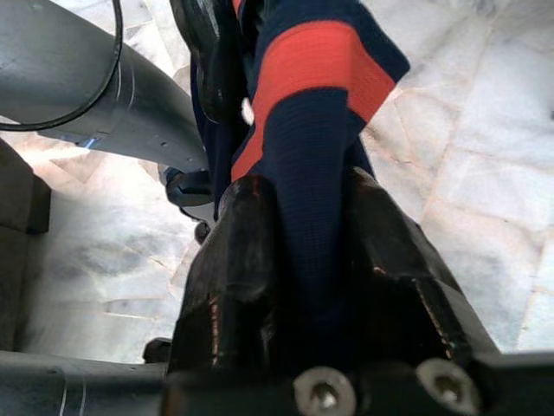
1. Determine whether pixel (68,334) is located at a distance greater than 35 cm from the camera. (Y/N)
Y
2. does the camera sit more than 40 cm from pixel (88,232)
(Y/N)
Y
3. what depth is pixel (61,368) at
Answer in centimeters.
25.3 cm
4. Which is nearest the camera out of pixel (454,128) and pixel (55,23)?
Pixel (55,23)
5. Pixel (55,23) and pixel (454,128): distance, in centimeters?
84.7 cm
